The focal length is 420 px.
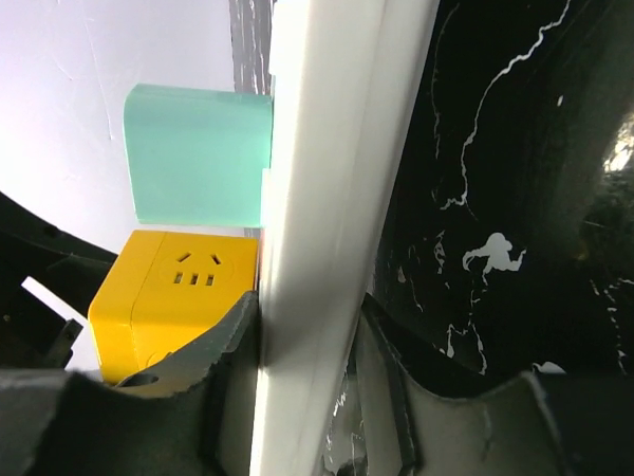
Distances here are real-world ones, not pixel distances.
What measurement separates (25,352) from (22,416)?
22.4 centimetres

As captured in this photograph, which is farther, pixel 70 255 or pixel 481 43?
pixel 70 255

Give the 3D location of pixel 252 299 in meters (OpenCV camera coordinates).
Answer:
(-0.021, 0.020, 0.132)

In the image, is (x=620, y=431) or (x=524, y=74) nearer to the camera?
(x=620, y=431)

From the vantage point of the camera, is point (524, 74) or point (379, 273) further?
point (379, 273)

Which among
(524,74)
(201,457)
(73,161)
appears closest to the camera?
(201,457)

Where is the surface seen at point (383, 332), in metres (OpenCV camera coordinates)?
(0.016, 0.023, 0.101)

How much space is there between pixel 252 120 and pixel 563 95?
0.080 metres

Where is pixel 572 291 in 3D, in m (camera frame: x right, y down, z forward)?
(0.051, 0.011, 0.082)

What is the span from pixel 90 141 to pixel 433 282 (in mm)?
736

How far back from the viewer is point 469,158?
10.9 centimetres

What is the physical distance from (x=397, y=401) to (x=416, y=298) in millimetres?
75

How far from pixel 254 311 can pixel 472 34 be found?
0.308ft

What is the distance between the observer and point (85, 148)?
2.322 ft

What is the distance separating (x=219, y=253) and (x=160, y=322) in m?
0.044

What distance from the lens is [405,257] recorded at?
0.151 meters

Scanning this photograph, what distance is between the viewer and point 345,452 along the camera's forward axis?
24.9cm

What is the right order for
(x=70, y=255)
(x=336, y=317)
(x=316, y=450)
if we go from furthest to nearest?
1. (x=70, y=255)
2. (x=316, y=450)
3. (x=336, y=317)

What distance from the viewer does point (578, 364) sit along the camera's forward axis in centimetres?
8.2

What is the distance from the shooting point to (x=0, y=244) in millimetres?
204

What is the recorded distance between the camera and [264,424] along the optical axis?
15.1cm

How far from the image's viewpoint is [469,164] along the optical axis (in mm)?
109

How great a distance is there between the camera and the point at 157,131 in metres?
0.119
